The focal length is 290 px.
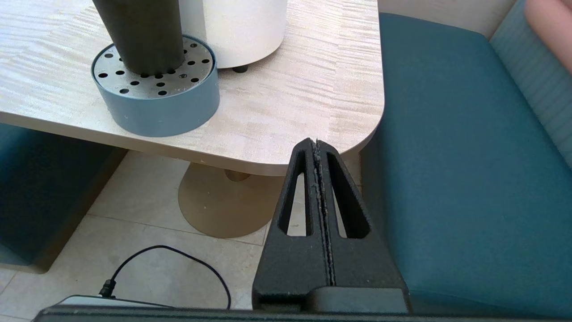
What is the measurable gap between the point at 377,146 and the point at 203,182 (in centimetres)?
65.4

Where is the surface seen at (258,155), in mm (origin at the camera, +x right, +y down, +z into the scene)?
(-31, -7, 298)

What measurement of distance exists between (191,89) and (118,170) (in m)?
1.004

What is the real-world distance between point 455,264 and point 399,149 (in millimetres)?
296

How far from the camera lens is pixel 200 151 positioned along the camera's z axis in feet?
0.965

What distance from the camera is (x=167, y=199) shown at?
3.435 ft

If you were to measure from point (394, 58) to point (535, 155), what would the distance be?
507mm

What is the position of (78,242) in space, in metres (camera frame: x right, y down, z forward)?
(-0.682, 0.258, 0.926)

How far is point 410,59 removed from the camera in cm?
100.5

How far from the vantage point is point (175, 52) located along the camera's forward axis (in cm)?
28.7

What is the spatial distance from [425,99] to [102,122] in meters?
0.852

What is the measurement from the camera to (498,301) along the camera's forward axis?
544mm

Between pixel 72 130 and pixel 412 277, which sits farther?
pixel 412 277

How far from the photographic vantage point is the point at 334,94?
0.372 metres

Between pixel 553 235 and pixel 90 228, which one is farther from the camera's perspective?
pixel 90 228

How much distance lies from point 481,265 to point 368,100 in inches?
17.42

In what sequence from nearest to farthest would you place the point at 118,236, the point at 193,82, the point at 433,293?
the point at 193,82 < the point at 433,293 < the point at 118,236

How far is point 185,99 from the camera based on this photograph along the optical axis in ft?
0.915

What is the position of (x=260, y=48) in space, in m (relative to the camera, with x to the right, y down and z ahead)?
(-0.035, -0.145, 0.367)

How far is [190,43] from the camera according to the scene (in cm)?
32.6

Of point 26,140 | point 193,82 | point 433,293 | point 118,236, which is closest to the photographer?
point 193,82

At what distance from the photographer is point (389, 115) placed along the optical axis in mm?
814
